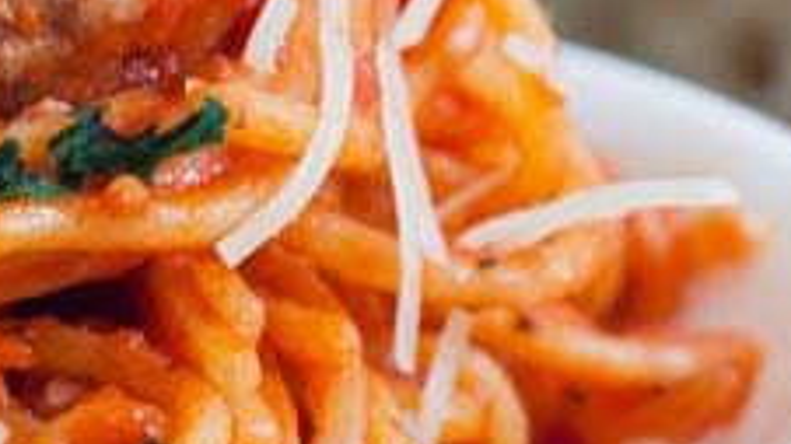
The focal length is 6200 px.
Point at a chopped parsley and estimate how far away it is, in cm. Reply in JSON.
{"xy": [92, 155], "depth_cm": 43.5}
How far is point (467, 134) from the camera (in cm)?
47.4
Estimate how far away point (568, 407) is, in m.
0.472
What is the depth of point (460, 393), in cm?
45.9
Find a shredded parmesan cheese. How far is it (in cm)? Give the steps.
Location: (407, 201)
Endpoints: (393, 40), (418, 368)
Span in the image = sqrt((418 - 393)**2 + (368 - 40)**2) = 329 px
Physical span ~ 2.4 cm
Distance from the camera = focal length * physical span / span in the image = 6200 * 2.4 / 329 = 45.2 cm
